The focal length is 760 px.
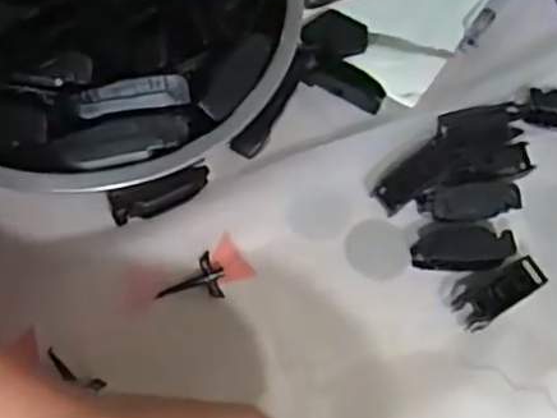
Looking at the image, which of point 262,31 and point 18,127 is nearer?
point 18,127

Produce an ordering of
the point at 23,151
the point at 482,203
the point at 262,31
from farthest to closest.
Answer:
the point at 482,203 > the point at 262,31 > the point at 23,151

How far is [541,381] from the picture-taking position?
13.85 inches

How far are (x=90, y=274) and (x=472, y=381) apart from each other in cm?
18.1

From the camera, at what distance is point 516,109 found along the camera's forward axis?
15.98 inches

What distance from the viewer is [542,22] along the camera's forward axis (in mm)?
439

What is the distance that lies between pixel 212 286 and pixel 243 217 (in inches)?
1.43

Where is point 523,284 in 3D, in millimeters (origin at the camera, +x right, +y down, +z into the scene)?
(117, 36, 369)

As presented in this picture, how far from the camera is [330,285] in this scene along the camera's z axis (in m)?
0.365

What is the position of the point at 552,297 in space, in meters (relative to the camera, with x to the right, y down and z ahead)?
(0.131, 0.042, 0.368)

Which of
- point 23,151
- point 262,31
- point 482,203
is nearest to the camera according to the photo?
point 23,151

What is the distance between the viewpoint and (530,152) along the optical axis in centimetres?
39.9

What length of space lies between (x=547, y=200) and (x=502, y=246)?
0.043 m

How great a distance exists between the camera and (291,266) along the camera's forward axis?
365 millimetres

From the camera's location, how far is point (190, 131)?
0.320 metres

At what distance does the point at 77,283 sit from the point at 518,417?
208mm

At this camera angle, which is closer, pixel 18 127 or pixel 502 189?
pixel 18 127

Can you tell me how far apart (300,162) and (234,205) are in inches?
1.63

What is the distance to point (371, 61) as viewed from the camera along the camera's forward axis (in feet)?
1.336

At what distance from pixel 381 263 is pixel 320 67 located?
10.8cm

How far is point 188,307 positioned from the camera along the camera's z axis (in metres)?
0.351

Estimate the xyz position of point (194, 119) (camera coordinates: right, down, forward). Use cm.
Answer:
(-3.5, -3.8, 32.3)

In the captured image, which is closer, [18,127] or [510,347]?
[18,127]
